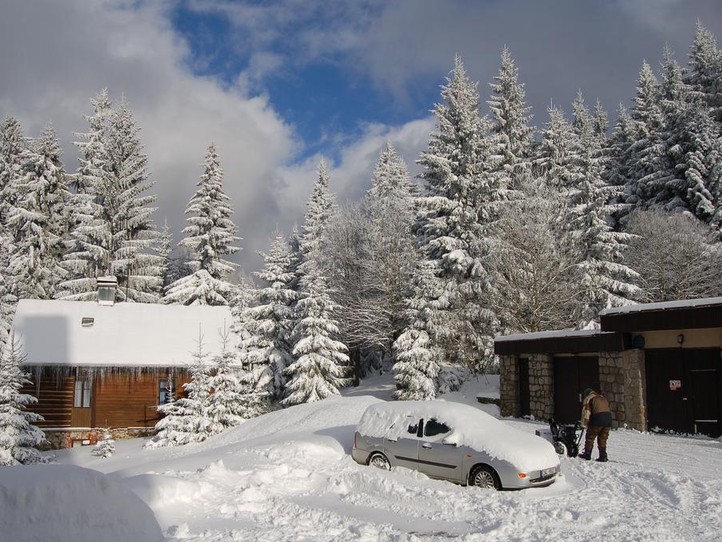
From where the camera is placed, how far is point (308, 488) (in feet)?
38.7

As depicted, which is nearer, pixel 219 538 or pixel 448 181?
pixel 219 538

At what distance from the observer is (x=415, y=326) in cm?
2933

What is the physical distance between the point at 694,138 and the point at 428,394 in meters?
24.9

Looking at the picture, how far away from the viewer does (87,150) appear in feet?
137

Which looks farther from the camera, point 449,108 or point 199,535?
point 449,108

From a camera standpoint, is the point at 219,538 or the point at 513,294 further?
the point at 513,294

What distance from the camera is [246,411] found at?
27.8m

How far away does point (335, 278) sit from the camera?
39.0 m

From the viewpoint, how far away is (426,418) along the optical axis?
1264 centimetres

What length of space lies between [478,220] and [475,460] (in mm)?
23640

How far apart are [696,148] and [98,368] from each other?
37.9m

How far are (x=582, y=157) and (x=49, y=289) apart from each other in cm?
3505

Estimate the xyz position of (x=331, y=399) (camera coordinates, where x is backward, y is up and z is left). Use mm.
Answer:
(-25040, -5556, 1258)

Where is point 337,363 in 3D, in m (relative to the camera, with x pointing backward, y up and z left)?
(-34.65, -5.54, 1.41)

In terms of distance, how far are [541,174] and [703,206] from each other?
963 centimetres

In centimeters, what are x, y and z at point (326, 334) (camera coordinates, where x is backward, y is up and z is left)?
(-3152, -348, 189)

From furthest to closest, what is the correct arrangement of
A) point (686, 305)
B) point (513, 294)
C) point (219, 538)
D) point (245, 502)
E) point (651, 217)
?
point (651, 217) > point (513, 294) > point (686, 305) > point (245, 502) > point (219, 538)

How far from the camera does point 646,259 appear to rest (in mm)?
33152

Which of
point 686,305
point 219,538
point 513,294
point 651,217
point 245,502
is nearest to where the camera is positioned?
point 219,538

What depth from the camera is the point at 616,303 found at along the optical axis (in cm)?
2882

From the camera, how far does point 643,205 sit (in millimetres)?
40985

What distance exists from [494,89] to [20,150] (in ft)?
112
